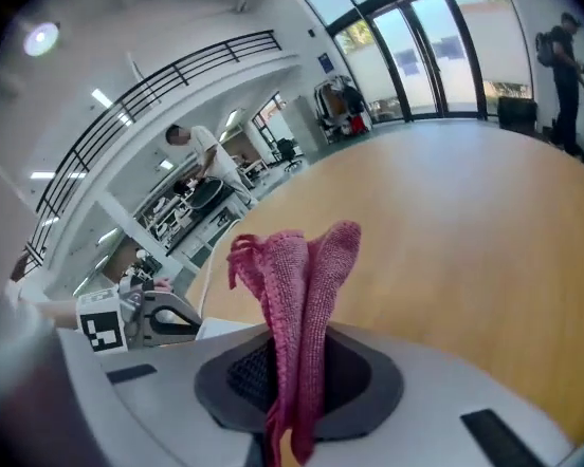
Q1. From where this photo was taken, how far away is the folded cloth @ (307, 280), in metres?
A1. 0.086 metres

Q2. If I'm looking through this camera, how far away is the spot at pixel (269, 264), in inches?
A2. 3.4 inches

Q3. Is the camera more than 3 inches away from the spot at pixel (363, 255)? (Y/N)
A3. Y

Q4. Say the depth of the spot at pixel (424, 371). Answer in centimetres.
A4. 3.6 centimetres

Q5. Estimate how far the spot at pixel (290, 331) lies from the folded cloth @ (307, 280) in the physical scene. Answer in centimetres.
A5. 2.8 centimetres

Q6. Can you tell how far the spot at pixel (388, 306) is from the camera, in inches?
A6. 5.1 inches

